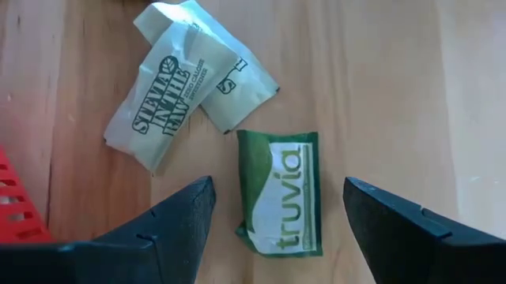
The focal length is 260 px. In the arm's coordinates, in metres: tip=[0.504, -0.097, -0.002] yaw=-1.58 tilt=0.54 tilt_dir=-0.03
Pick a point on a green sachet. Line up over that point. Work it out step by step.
Green sachet: pixel (278, 229)
Going straight down, the gripper lands at: (281, 186)
Gap right in the image: about -0.001 m
Gap up in the image: about -0.018 m
Image right, in the arm's axes = (cos(yaw), sin(yaw)) = (cos(-1.58), sin(-1.58)) = (-0.009, -1.000)
Image up, in the arm's axes = (-sin(yaw), cos(yaw)) = (1.000, -0.009)
Move = gap right * image right + gap up * image up = -0.001 * (-0.009, -1.000) + (-0.018) * (1.000, -0.009) = (-0.018, 0.001) m
Goal = tip + move = (0.504, -0.097) + (-0.018, 0.001) = (0.486, -0.096) m
Length of the move = sqrt((-0.018)^2 + 0.001^2) = 0.018 m
Lined up to begin with (within 0.02 m)? 0.018 < 0.02, so yes
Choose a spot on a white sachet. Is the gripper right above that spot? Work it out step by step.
White sachet: pixel (188, 62)
Going straight down, the gripper lands at: (281, 186)
Gap right in the image: about -0.038 m
Gap up in the image: about 0.051 m
Image right, in the arm's axes = (cos(yaw), sin(yaw)) = (cos(-1.58), sin(-1.58)) = (-0.009, -1.000)
Image up, in the arm's axes = (-sin(yaw), cos(yaw)) = (1.000, -0.009)
Move = gap right * image right + gap up * image up = -0.038 * (-0.009, -1.000) + 0.051 * (1.000, -0.009) = (0.051, 0.038) m
Goal = tip + move = (0.504, -0.097) + (0.051, 0.038) = (0.555, -0.059) m
Length of the move = sqrt(0.051^2 + 0.038^2) = 0.064 m
Lined up (within 0.02 m)? 0.064 >= 0.02, so no
